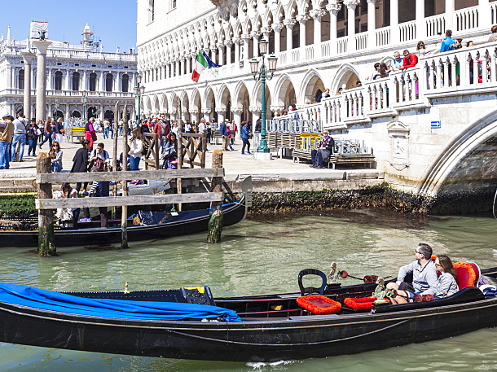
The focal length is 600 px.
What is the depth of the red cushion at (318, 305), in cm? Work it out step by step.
Edge pixels: (297, 304), (341, 304)
Actual size ≈ 31.9 cm
Size in the image = 341 − 297 = 44 px
Depth = focal length × actual size / size in the image = 600 × 31.9 / 44 = 435.0 cm
